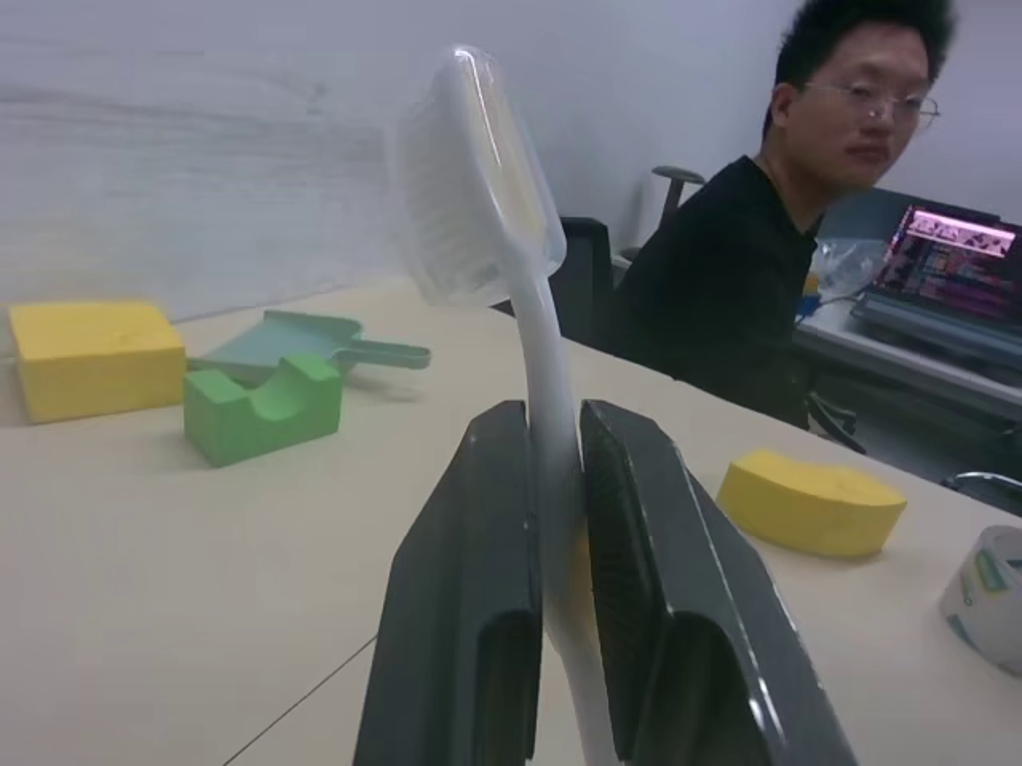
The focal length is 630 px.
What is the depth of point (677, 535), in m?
0.06
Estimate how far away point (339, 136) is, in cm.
71.0
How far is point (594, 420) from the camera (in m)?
0.09
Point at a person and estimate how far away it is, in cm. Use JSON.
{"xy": [751, 273], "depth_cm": 86.3}
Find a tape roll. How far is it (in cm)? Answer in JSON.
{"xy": [994, 592], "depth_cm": 36.2}
